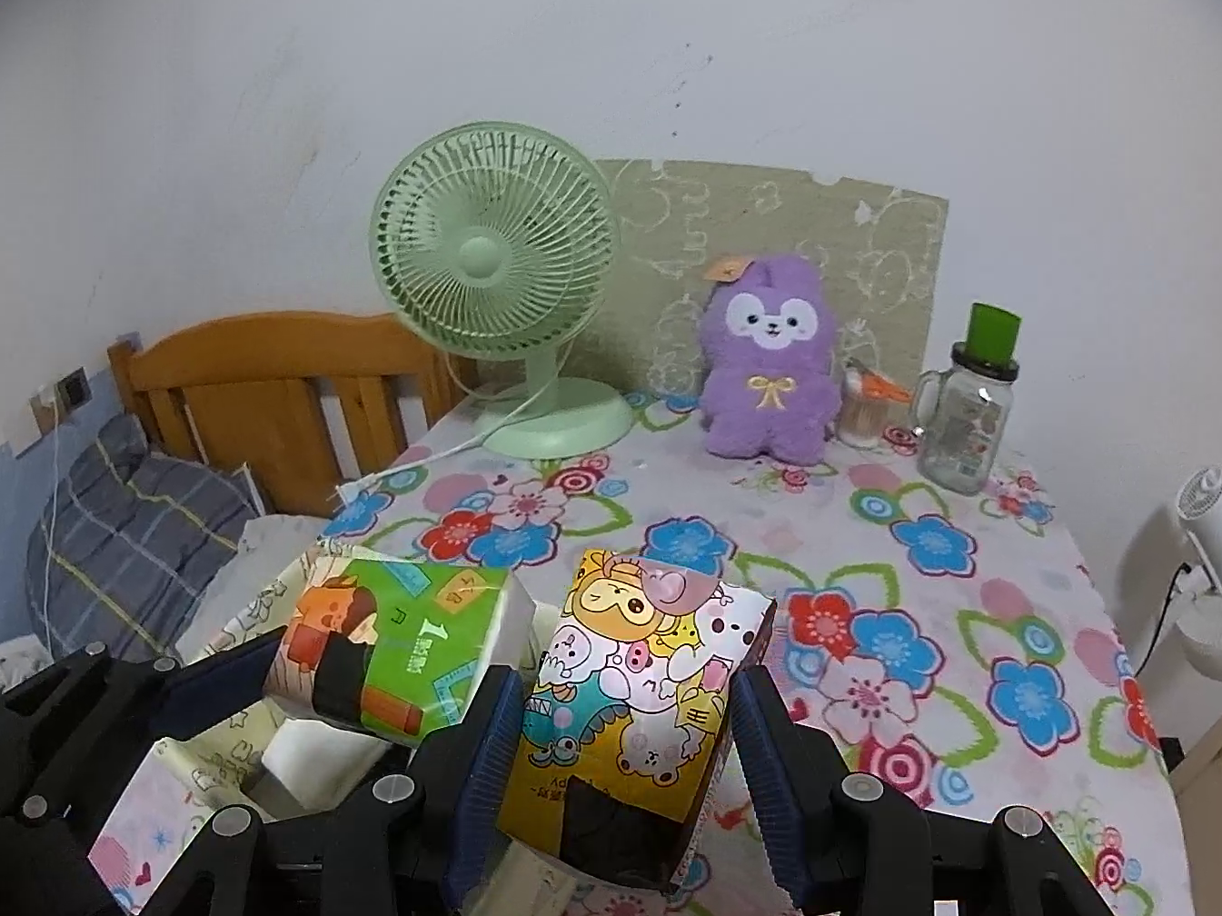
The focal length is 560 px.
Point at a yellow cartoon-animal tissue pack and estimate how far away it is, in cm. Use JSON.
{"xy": [628, 734], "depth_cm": 11.4}
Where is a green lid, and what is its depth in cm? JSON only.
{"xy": [991, 328], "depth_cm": 40.8}
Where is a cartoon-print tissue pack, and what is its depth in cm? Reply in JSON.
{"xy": [385, 648], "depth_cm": 13.9}
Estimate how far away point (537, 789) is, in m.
0.11
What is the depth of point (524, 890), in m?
0.15
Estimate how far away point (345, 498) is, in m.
0.50
